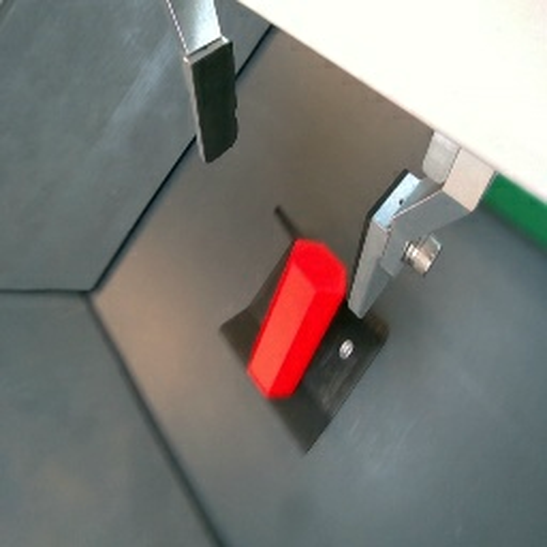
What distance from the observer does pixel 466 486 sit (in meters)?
0.275

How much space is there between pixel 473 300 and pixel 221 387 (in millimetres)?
252

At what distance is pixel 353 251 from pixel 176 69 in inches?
10.21

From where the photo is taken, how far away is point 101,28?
14.39 inches

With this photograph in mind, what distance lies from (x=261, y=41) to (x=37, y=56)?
251 millimetres

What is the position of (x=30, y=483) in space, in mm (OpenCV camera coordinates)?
(-221, 148, 310)

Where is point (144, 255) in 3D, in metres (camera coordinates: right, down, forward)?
(-0.154, -0.017, 0.415)

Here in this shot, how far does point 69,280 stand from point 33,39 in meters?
0.205

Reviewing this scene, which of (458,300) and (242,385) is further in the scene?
(242,385)

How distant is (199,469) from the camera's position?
34.9 cm

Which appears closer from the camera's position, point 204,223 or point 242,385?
point 242,385

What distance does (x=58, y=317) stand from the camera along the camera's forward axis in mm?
405

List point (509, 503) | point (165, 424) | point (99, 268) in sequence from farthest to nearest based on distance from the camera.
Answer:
point (99, 268) > point (165, 424) > point (509, 503)

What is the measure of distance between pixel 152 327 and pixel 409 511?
0.300 meters

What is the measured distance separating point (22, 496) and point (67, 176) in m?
0.255

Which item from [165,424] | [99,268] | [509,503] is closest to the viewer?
[509,503]

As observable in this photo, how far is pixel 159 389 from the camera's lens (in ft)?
1.244

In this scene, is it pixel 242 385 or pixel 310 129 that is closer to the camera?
pixel 242 385

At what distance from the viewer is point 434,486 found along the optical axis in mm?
282

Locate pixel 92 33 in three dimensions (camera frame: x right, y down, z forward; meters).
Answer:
(-0.193, -0.199, 0.364)

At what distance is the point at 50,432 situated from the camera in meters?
0.335

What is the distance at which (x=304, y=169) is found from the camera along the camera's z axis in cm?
36.7

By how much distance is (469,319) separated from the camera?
0.964 feet
